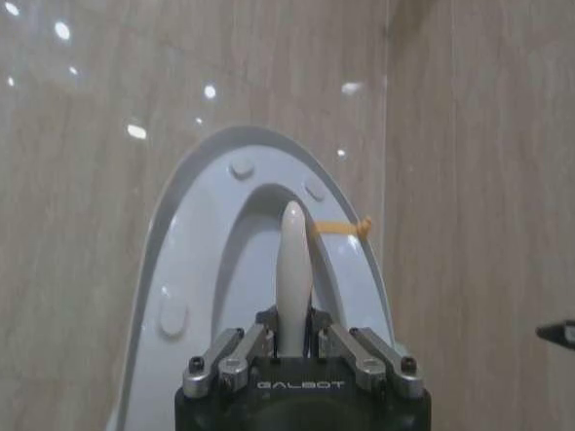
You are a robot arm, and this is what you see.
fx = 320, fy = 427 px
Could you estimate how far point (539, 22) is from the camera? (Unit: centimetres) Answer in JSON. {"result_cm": 67.6}
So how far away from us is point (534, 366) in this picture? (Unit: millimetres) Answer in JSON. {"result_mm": 566}
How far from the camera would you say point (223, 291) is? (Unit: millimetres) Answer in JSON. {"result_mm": 439}
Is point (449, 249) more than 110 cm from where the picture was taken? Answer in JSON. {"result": false}
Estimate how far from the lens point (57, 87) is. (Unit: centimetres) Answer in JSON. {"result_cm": 67.4}
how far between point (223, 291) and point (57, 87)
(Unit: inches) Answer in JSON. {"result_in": 21.8}
